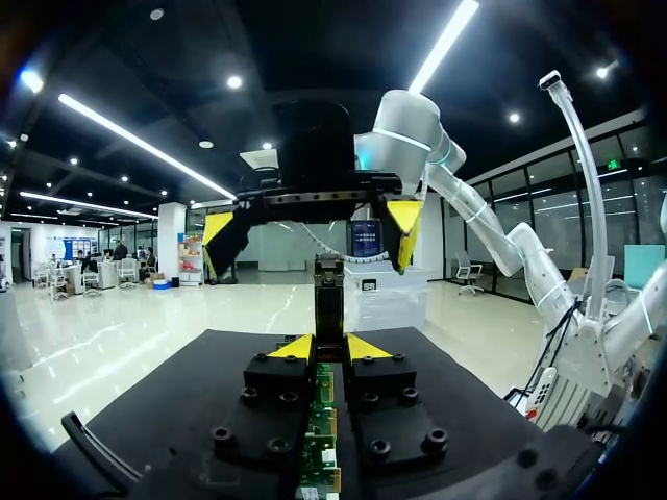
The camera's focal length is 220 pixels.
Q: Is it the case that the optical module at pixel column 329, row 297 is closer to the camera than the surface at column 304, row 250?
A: yes
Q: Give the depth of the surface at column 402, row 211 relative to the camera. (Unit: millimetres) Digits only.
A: 127
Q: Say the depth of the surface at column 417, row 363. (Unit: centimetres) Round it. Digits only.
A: 44
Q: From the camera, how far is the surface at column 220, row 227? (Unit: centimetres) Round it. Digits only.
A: 12
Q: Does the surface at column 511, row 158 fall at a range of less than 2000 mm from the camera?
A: no
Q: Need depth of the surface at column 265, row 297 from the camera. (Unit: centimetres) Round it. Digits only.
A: 426
